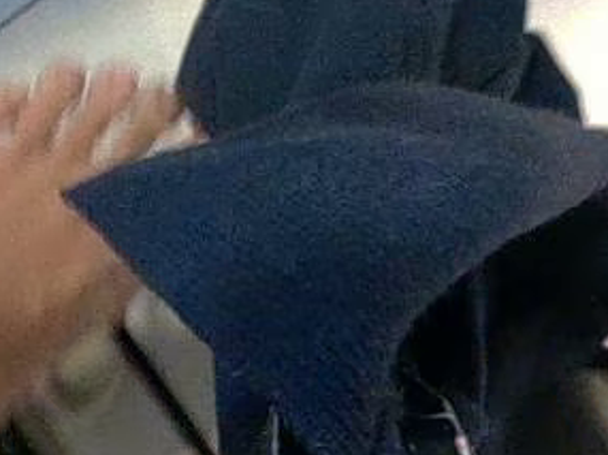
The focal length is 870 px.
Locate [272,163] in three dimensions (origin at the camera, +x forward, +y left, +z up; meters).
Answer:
(0.099, 0.004, 0.007)

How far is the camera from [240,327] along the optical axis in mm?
84

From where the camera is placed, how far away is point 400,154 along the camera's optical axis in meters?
0.100

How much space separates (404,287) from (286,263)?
0.038ft

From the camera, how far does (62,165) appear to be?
0.988ft

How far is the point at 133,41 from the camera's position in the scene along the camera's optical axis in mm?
701

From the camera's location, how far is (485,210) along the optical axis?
98 millimetres

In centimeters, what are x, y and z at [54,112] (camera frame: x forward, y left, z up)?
(31.3, 8.9, 4.1)

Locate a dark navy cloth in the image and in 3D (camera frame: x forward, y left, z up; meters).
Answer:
(389, 186), at (0.094, -0.009, 0.004)

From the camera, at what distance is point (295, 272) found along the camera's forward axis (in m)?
0.085

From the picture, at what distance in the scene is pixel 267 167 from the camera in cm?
9.8

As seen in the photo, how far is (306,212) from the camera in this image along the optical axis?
9.0 cm

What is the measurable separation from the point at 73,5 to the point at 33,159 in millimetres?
446
